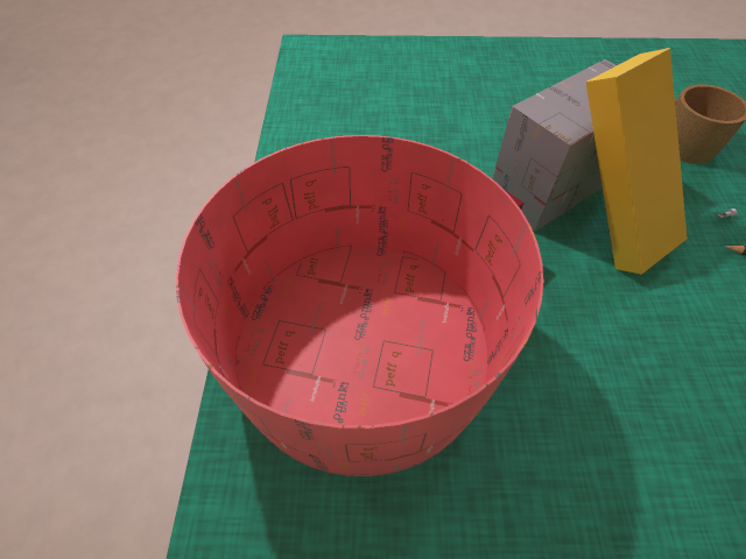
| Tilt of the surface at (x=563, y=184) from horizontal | 90 deg |
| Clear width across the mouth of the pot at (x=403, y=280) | 230 millimeters |
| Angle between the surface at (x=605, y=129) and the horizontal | 90 deg |
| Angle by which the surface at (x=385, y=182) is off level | 87 deg |
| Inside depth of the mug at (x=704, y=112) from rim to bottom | 53 millimeters |
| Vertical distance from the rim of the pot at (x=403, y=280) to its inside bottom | 130 millimeters |
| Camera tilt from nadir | 35 deg |
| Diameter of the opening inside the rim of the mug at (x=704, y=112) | 63 millimeters |
